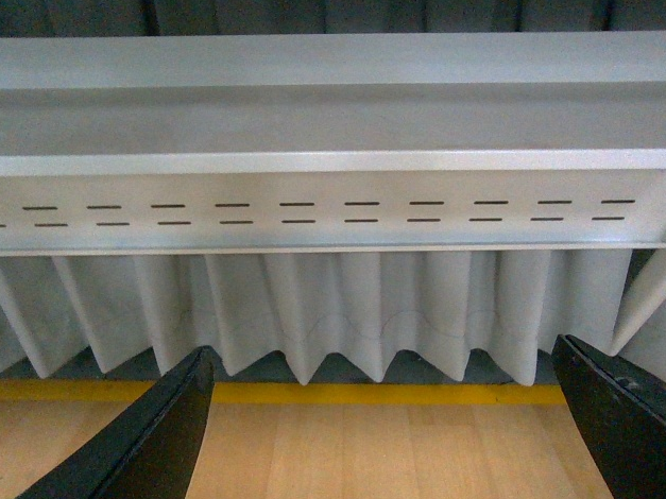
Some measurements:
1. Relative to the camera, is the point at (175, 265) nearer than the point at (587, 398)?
no
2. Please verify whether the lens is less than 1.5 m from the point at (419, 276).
yes
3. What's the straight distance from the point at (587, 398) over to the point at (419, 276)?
about 0.696 m
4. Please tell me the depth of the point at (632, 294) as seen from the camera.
about 0.702 m
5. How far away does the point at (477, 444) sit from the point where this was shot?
about 0.707 m
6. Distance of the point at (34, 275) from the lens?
about 0.778 m
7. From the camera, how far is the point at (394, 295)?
about 0.795 m
